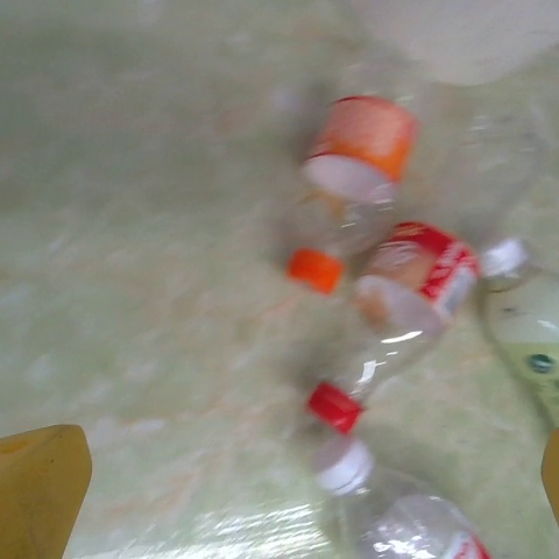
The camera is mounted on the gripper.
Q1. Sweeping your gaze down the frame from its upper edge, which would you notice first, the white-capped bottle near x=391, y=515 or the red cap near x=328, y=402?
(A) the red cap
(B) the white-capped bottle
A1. (A)

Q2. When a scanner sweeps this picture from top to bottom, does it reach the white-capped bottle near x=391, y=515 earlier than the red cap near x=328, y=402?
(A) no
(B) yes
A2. (A)

